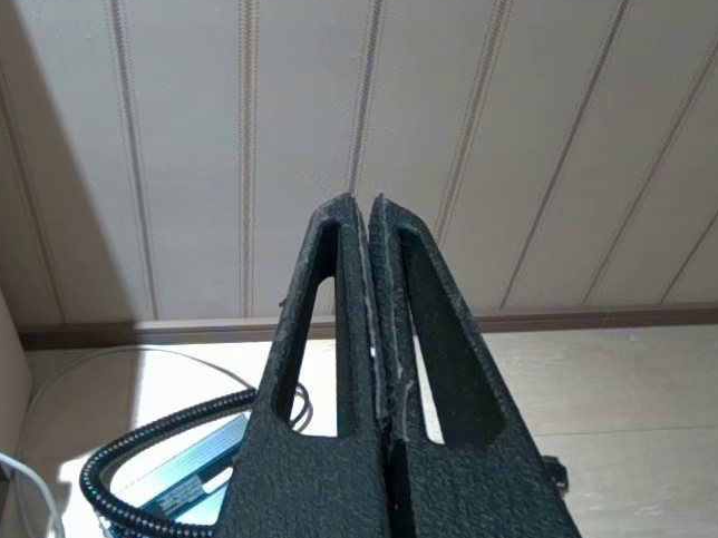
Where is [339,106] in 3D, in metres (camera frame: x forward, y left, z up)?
(0.703, 0.020, 0.160)

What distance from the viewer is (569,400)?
2.993ft

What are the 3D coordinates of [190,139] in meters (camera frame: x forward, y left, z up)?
(0.709, 0.171, 0.131)

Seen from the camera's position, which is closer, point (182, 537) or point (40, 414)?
point (182, 537)

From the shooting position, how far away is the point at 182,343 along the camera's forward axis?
3.030 feet

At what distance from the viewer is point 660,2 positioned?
66.6 cm

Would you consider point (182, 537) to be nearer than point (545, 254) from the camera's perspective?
Yes

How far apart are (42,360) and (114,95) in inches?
15.90

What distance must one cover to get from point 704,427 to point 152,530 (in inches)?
25.70

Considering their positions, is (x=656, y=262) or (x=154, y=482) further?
(x=656, y=262)

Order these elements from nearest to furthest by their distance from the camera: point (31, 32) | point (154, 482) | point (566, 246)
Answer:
1. point (31, 32)
2. point (154, 482)
3. point (566, 246)

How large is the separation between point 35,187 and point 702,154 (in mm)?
717

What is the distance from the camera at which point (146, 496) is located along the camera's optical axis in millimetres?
770

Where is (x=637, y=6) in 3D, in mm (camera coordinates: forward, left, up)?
(665, -251, 240)

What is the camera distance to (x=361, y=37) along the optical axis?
25.58 inches

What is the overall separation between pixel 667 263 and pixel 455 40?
450mm

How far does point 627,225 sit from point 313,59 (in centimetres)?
44.2

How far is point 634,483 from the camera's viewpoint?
855mm

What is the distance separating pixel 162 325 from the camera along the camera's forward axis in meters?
0.91

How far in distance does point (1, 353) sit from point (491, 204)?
57.8 cm

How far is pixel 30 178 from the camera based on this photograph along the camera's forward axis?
720 mm

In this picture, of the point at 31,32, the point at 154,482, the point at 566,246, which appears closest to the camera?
the point at 31,32

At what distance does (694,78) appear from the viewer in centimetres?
73.2
